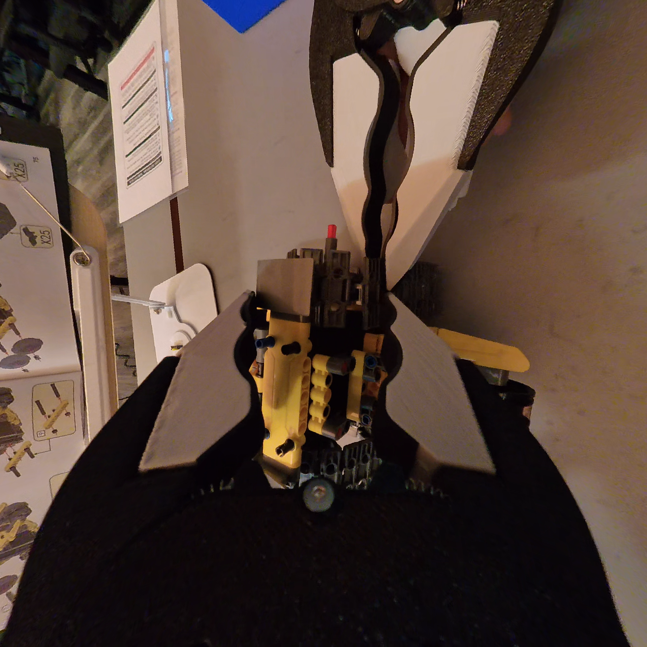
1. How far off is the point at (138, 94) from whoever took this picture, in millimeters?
436
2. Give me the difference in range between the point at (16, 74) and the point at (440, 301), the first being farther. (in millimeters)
3032
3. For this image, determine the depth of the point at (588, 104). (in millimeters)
157
